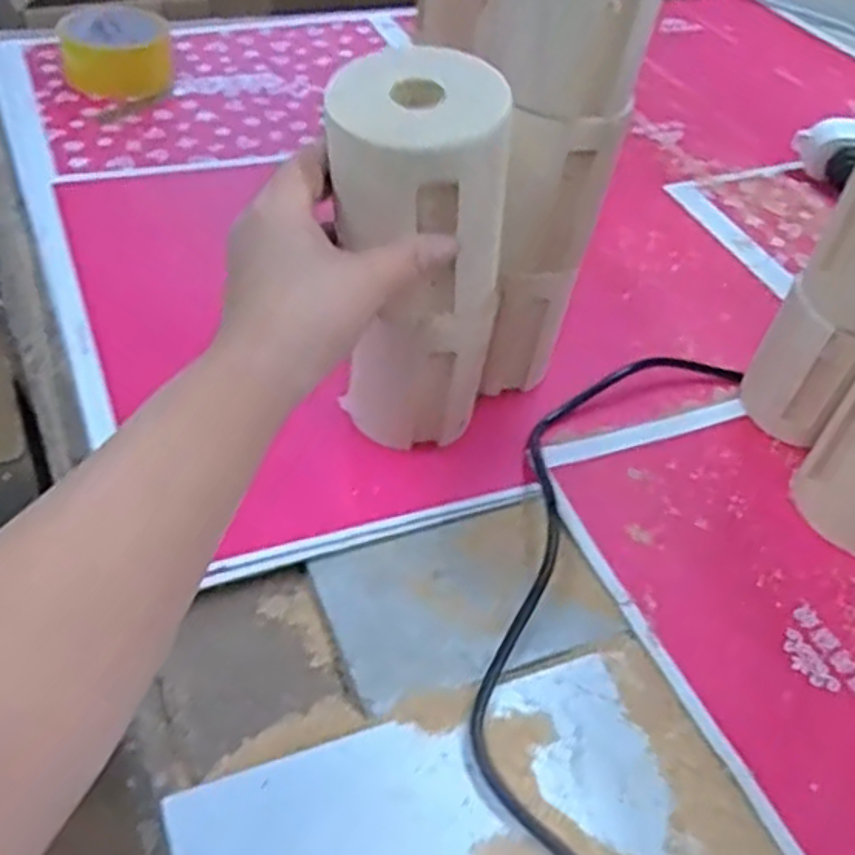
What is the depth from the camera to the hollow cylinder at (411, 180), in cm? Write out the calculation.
Edges: (416, 45), (416, 444)
True size across the line of sight ≈ 20.9 cm
Size in the image = 444 − 45 = 399 px
Focal length ≈ 900 px
Distance from the camera = focal length × true size / size in the image = 900 × 20.9 / 399 = 47.1 cm
